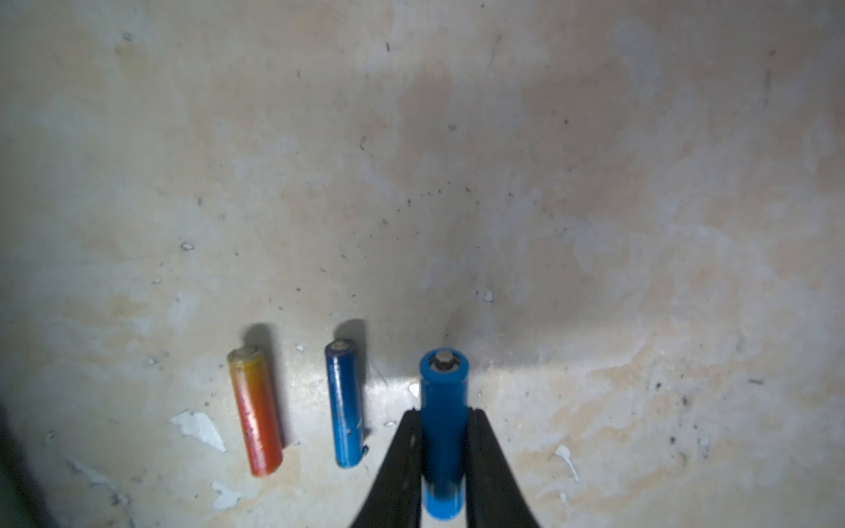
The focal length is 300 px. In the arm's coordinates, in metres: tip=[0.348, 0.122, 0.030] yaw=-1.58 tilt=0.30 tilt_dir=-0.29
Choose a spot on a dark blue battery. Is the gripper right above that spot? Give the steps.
Dark blue battery: pixel (345, 402)
Spot straight below the gripper: (431, 428)
Error right in the image ≈ -0.028 m
Error up in the image ≈ 0.006 m
Image right, in the arm's axes = (cos(yaw), sin(yaw)) = (cos(-1.58), sin(-1.58)) = (-0.009, -1.000)
Image up, in the arm's axes = (-sin(yaw), cos(yaw)) = (1.000, -0.009)
Move = error right · image right + error up · image up = -0.028 · (-0.009, -1.000) + 0.006 · (1.000, -0.009) = (0.006, 0.028) m
New position = tip + move = (0.348, 0.122) + (0.006, 0.028) = (0.354, 0.150) m
Distance to move = √(0.006² + 0.028²) = 0.029 m
Lined up (within 0.02 m)? 0.029 ≥ 0.02, so no
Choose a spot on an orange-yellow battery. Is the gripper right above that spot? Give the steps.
Orange-yellow battery: pixel (255, 409)
Spot straight below the gripper: (431, 428)
Error right in the image ≈ -0.057 m
Error up in the image ≈ 0.004 m
Image right, in the arm's axes = (cos(yaw), sin(yaw)) = (cos(-1.58), sin(-1.58)) = (-0.009, -1.000)
Image up, in the arm's axes = (-sin(yaw), cos(yaw)) = (1.000, -0.009)
Move = error right · image right + error up · image up = -0.057 · (-0.009, -1.000) + 0.004 · (1.000, -0.009) = (0.005, 0.057) m
New position = tip + move = (0.348, 0.122) + (0.005, 0.057) = (0.353, 0.179) m
Distance to move = √(0.005² + 0.057²) = 0.057 m
Lined up (within 0.02 m)? 0.057 ≥ 0.02, so no
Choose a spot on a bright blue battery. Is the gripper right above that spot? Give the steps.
Bright blue battery: pixel (443, 383)
Spot straight below the gripper: (431, 428)
Error right in the image ≈ 0.002 m
Error up in the image ≈ 0.025 m
Image right, in the arm's axes = (cos(yaw), sin(yaw)) = (cos(-1.58), sin(-1.58)) = (-0.009, -1.000)
Image up, in the arm's axes = (-sin(yaw), cos(yaw)) = (1.000, -0.009)
Move = error right · image right + error up · image up = 0.002 · (-0.009, -1.000) + 0.025 · (1.000, -0.009) = (0.025, -0.002) m
New position = tip + move = (0.348, 0.122) + (0.025, -0.002) = (0.373, 0.120) m
Distance to move = √(0.025² + (-0.002)²) = 0.025 m
Lined up (within 0.02 m)? 0.025 ≥ 0.02, so no
